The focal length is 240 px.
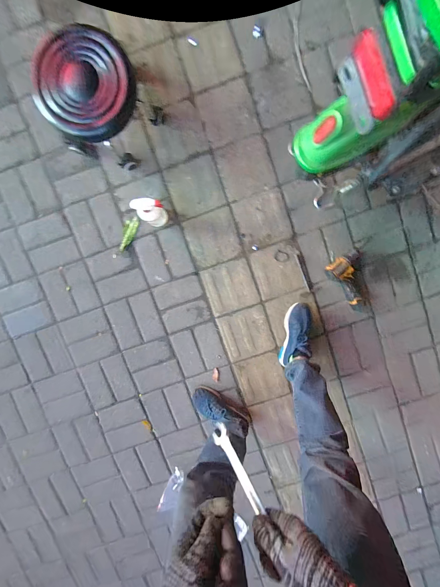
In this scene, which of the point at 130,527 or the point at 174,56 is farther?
the point at 130,527

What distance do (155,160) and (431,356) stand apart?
53.40 inches

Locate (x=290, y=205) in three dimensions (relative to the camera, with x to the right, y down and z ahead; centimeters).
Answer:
(26.3, -32.9, 90.0)

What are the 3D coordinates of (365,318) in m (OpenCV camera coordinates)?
(0.571, 0.098, 0.940)

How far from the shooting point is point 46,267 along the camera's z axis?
3.075 feet

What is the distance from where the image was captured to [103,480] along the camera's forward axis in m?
1.036

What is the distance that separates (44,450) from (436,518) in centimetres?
172.7

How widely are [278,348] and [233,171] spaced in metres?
0.704

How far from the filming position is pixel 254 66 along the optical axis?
33.41 inches

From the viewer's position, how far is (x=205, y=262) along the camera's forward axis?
0.926 meters

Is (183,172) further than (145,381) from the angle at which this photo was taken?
No

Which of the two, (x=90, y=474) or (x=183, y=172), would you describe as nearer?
(x=183, y=172)

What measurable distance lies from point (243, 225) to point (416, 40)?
25.54 inches

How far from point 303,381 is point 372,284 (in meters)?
0.490

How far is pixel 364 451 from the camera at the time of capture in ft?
3.357

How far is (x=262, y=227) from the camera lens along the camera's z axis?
35.91 inches

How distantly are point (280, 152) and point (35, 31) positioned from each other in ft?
3.281

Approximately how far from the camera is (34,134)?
0.878 meters

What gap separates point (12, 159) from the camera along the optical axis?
89.4 cm

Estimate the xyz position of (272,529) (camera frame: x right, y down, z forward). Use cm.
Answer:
(7.3, 32.7, 33.2)

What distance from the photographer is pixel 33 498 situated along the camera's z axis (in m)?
1.019
